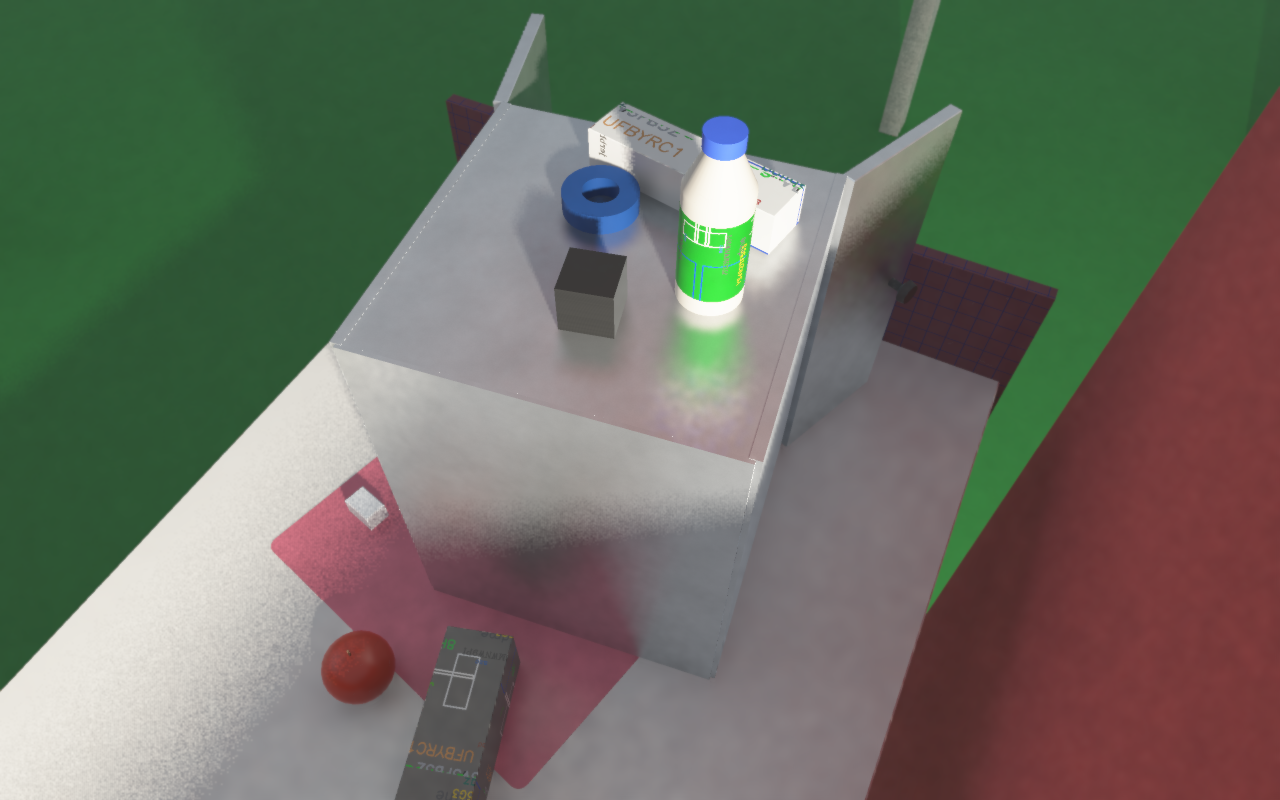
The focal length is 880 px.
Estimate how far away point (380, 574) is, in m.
1.002
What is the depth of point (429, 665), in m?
0.939
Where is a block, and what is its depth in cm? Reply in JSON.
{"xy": [367, 508], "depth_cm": 102.4}
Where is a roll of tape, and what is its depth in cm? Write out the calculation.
Position in the image: (605, 212)
Endpoints: (561, 199), (639, 199)
Size in pixels = 639 - 561 = 78 px
Physical size ≈ 6.5 cm
Depth = focal length · physical size / size in pixels = 880 · 6.5 / 78 = 73.3 cm
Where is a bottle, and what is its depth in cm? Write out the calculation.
Position in the image: (716, 221)
Endpoints: (679, 210), (753, 221)
Size in pixels = √((753 - 679)² + (221 - 210)²) = 75 px
Physical size ≈ 5.2 cm
Depth = focal length · physical size / size in pixels = 880 · 5.2 / 75 = 61.0 cm
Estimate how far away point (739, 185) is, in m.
0.586
